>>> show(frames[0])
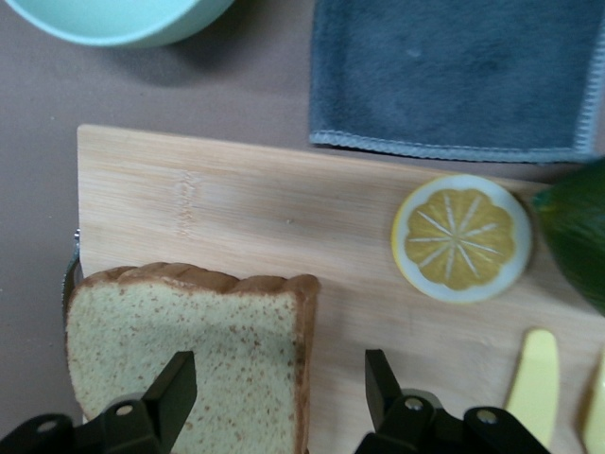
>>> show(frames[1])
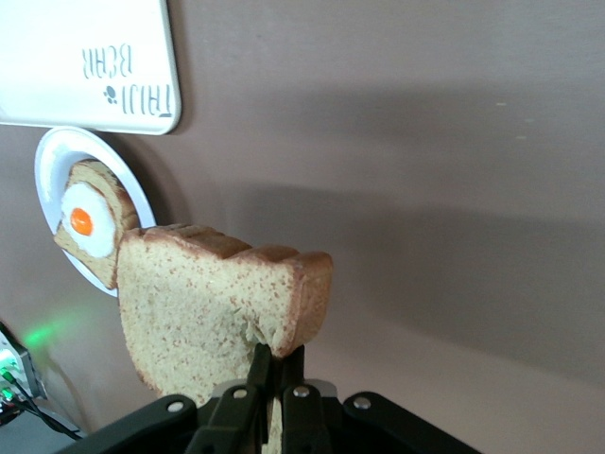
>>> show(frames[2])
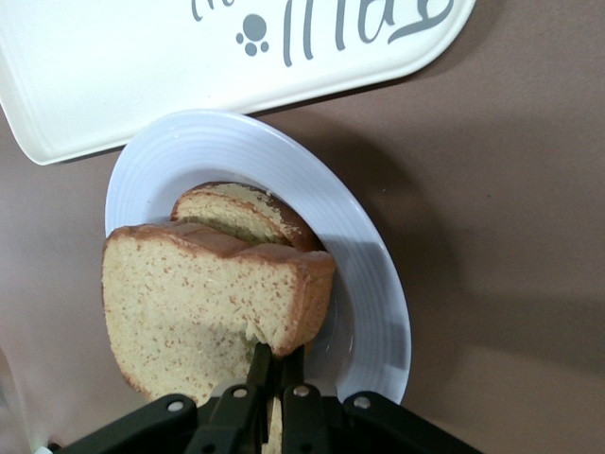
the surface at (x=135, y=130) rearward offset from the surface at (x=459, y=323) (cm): 7
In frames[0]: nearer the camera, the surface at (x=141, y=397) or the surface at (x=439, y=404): surface at (x=141, y=397)
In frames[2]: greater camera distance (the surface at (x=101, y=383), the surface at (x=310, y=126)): surface at (x=101, y=383)
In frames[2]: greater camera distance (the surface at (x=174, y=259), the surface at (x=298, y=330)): surface at (x=174, y=259)
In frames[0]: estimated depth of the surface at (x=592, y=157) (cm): 15
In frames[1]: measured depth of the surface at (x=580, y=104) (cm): 21
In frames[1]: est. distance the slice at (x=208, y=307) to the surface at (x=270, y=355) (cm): 4
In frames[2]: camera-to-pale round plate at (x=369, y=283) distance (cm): 17
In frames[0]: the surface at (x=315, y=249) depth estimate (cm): 18
